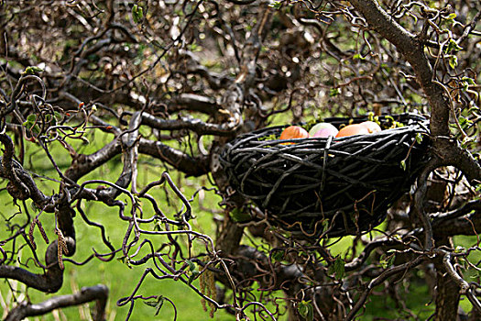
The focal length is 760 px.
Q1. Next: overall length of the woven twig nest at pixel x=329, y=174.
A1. 0.30 metres.

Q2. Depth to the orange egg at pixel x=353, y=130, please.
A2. 1.28 metres.

